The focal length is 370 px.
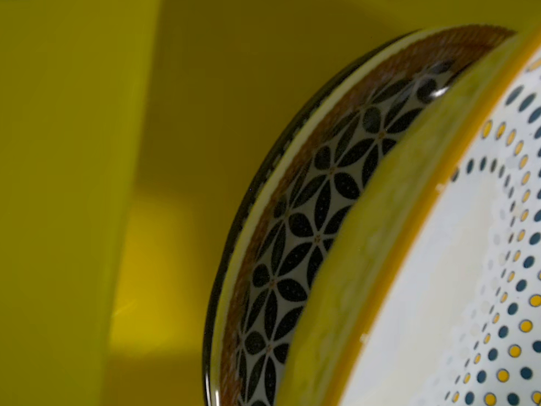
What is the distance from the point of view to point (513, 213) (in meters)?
0.164

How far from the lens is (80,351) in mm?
42

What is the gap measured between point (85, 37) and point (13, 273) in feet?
0.076

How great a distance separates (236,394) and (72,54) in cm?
9.3

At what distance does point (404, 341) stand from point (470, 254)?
46 millimetres

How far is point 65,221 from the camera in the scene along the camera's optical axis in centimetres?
3.9

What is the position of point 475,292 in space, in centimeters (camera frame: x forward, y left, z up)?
(17.4, -9.7, -4.0)

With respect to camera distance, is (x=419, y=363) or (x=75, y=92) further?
(x=419, y=363)

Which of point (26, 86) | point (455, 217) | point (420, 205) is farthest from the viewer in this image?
point (455, 217)

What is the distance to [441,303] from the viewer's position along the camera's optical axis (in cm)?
16.2

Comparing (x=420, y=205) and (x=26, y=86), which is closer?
(x=26, y=86)

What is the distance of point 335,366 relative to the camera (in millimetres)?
61

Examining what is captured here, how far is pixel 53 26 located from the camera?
3.6 centimetres

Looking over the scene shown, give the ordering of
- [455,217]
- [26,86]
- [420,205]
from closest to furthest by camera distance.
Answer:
[26,86] < [420,205] < [455,217]

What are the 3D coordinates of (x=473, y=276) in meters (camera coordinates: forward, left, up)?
(0.168, -0.093, -0.032)

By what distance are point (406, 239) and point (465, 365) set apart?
16.1cm

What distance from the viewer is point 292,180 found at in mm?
102

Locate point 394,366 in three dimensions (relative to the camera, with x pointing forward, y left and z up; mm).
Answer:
(154, -53, -65)

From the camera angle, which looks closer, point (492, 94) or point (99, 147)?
point (99, 147)

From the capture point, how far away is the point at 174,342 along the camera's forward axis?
0.476ft

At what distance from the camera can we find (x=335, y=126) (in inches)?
4.13

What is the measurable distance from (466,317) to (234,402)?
127 mm
